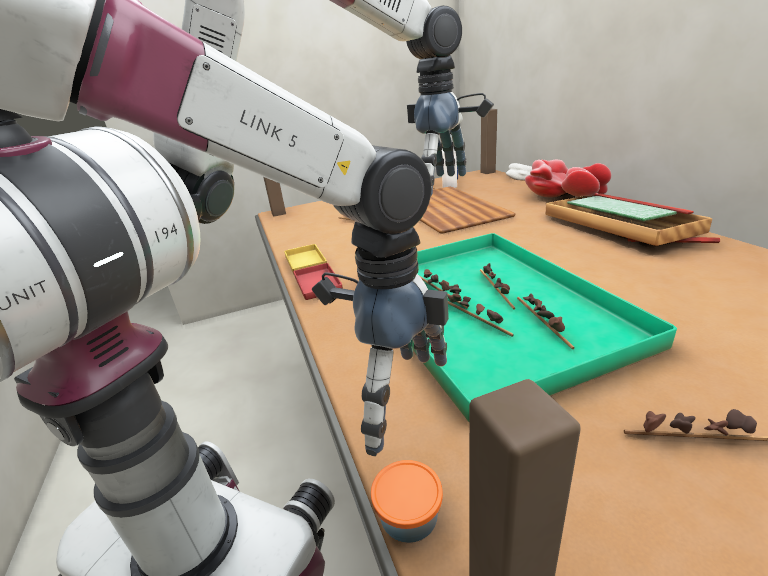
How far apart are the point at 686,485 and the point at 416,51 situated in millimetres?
763

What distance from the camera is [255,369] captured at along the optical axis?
220.2cm

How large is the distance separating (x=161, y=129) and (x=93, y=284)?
30.3 centimetres

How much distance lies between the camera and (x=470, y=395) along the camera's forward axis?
29.69 inches

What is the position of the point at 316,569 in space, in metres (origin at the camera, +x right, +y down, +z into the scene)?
(-0.133, 0.556, 0.820)

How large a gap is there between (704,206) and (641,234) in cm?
50.0

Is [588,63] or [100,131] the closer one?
[100,131]

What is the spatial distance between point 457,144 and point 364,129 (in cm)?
196.3

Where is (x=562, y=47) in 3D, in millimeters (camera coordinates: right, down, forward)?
(799, -1077, 1860)

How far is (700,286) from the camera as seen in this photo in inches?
39.90

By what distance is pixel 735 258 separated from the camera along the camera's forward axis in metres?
1.120

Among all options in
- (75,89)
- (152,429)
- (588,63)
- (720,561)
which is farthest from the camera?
(588,63)

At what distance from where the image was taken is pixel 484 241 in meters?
1.313

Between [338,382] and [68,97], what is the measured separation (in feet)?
2.224

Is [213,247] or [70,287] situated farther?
[213,247]

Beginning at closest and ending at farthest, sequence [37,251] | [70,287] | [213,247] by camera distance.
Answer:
[37,251]
[70,287]
[213,247]

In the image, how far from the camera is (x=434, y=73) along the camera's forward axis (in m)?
0.681

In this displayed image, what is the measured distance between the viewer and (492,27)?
7.416 ft

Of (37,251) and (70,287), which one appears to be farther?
(70,287)

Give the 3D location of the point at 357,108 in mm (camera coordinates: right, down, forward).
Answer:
(-161, -1091, 2526)

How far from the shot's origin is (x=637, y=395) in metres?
0.723

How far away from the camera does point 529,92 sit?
2.121 metres

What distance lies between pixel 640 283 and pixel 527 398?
0.916 metres
